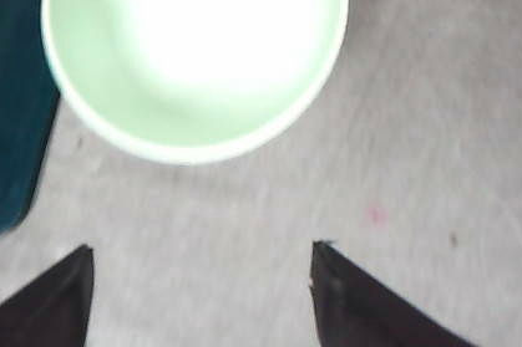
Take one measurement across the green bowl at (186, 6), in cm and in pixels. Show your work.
True size ≈ 13.4 cm
Endpoints: (42, 6), (346, 6)
Size in pixels = 346 - 42 = 304 px
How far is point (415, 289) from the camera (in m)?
0.274
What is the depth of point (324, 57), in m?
0.238
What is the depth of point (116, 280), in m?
0.298
